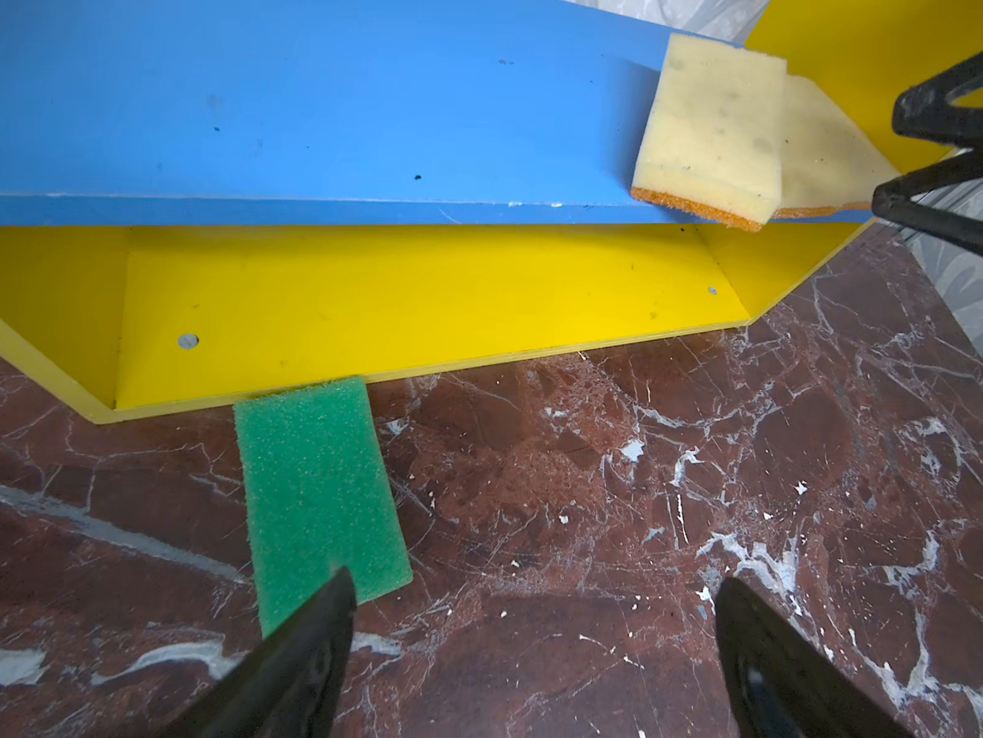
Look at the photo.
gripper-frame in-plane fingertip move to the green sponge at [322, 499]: 11 cm to the left, 7 cm down.
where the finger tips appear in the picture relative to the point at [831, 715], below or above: Above.
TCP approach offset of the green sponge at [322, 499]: 11 cm.
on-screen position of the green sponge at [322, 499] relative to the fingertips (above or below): Above.
